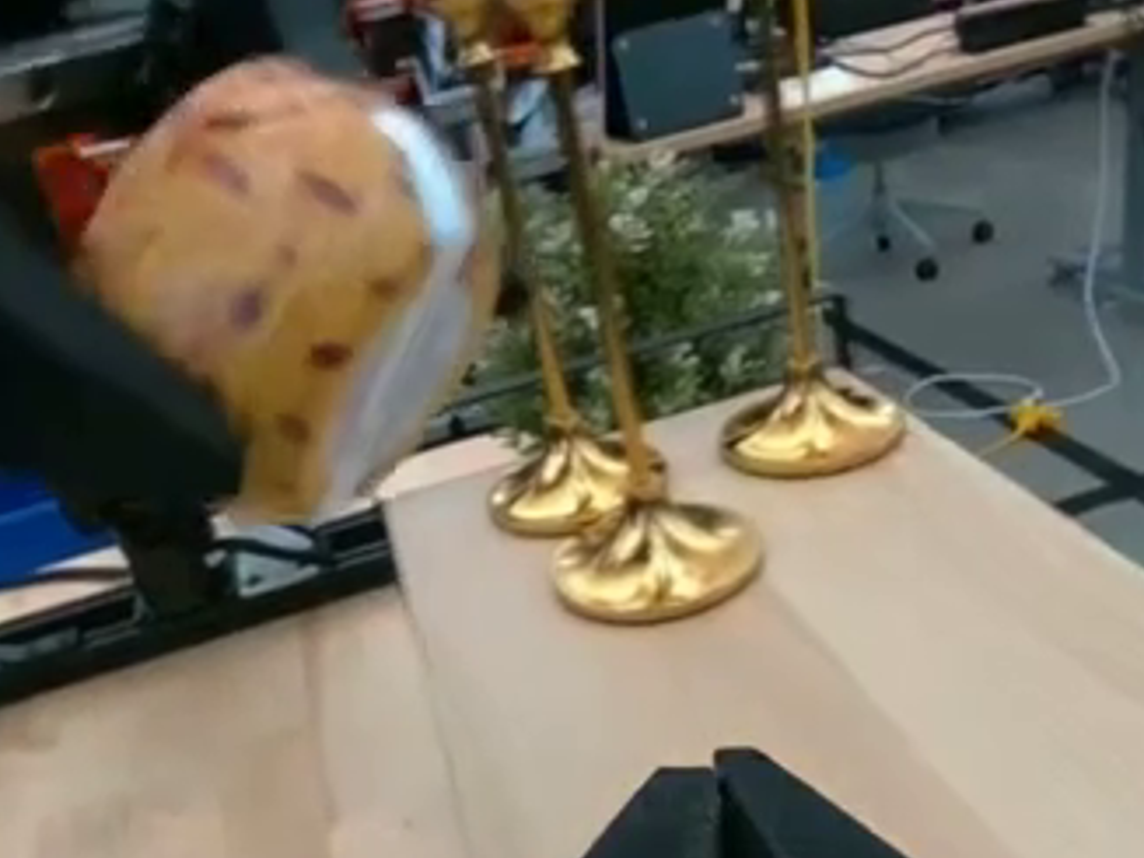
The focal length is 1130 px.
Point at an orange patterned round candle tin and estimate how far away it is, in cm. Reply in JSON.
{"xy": [285, 278], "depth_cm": 13.6}
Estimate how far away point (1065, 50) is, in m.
2.381
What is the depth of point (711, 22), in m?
2.090
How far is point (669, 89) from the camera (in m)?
2.149
